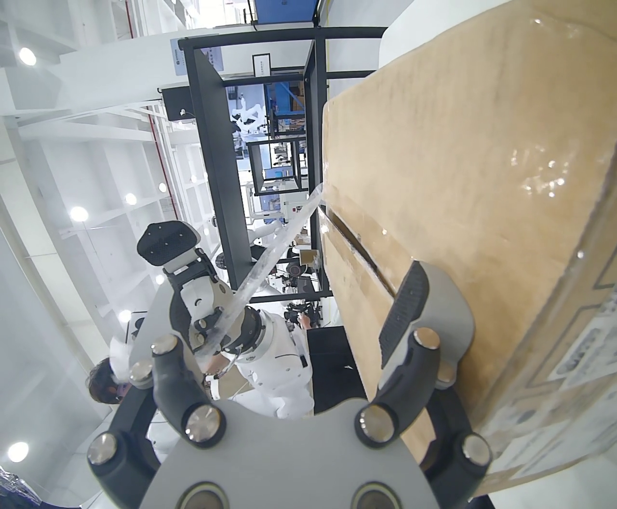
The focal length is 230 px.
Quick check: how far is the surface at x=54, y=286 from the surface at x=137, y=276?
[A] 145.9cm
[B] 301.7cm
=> A
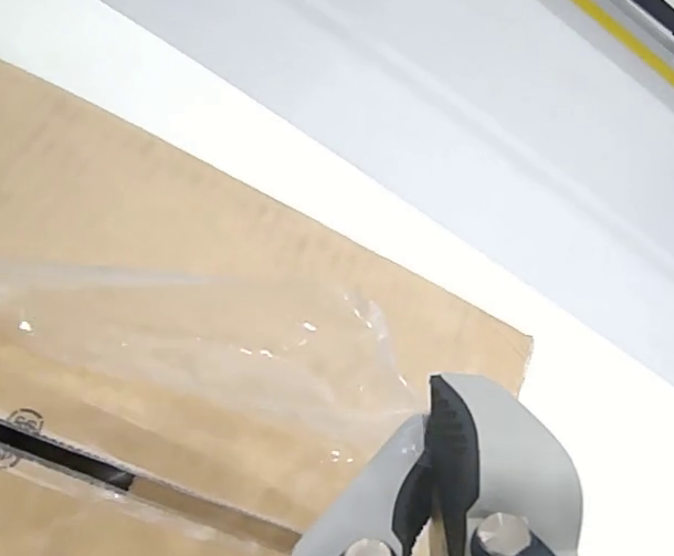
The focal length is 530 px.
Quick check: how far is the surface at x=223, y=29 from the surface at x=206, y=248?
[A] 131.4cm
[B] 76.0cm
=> A
